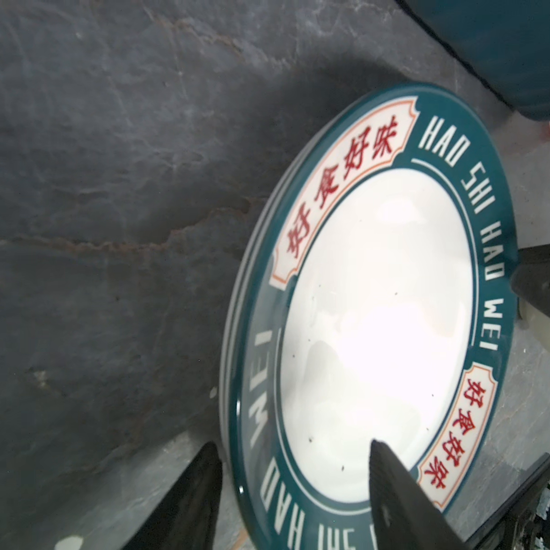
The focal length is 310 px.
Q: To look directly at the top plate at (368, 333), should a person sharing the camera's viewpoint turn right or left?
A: right
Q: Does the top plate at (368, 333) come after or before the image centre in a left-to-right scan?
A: after
